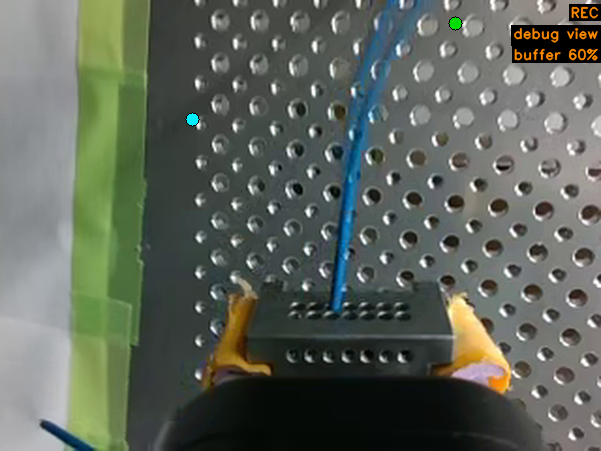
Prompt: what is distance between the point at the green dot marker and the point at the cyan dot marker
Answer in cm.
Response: 13.7 centimeters

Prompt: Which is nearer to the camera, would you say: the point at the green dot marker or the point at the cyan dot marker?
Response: the point at the green dot marker

